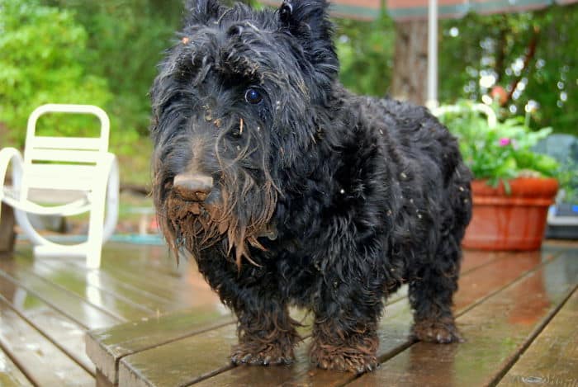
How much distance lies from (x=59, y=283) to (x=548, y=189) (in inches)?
153

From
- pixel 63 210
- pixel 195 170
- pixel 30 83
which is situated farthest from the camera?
pixel 30 83

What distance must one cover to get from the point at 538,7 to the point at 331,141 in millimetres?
5771

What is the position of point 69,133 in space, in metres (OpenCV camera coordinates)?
(-3.35, -0.92, 10.00)

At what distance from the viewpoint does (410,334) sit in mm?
2598

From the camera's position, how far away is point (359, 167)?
2.01 meters

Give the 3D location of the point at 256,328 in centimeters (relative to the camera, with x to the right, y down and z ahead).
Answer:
(-11, 45, 217)

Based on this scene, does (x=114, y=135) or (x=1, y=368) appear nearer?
(x=1, y=368)

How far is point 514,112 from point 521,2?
261 inches

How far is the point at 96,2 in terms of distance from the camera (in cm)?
1062

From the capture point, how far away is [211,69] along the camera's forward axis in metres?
1.78

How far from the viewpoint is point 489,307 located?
3.08 metres

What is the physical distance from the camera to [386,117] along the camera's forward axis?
259 centimetres

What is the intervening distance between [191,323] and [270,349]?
672 mm

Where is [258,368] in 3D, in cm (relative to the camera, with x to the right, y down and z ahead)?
(-10, 57, 212)

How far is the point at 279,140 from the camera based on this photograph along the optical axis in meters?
1.81

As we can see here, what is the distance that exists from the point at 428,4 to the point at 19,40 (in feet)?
19.3

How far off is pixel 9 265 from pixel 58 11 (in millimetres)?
6097

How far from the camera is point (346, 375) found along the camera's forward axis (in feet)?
6.54

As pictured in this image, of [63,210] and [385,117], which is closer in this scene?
[385,117]

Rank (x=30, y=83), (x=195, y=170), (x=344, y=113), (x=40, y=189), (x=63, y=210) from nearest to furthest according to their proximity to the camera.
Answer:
(x=195, y=170) → (x=344, y=113) → (x=63, y=210) → (x=40, y=189) → (x=30, y=83)

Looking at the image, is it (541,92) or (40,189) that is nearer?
(40,189)

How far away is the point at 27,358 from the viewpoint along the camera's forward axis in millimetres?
2525
